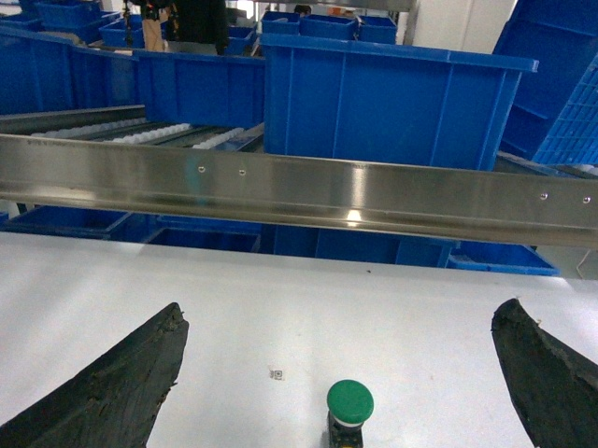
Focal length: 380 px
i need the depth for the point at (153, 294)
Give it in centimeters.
51.3 cm
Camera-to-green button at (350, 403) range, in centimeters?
29.8 cm
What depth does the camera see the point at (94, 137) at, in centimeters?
75.8 cm
